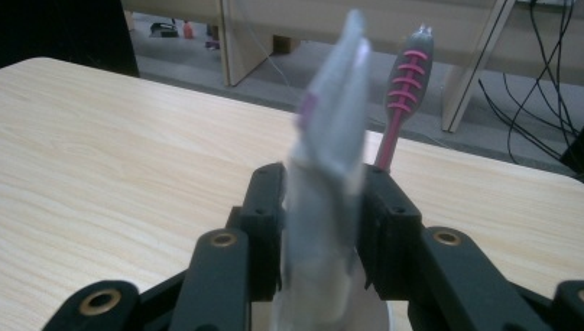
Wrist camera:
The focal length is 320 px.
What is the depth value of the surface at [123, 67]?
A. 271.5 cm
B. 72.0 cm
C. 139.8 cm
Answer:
C.
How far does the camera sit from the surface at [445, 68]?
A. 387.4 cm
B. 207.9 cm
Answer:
B.
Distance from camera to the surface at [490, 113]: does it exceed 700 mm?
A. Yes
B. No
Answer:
A.
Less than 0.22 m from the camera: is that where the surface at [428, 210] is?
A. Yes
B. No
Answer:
B.
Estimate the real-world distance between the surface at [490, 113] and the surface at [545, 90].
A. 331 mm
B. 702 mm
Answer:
A.
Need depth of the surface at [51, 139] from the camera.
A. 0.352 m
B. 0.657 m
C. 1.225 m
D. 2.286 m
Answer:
A.
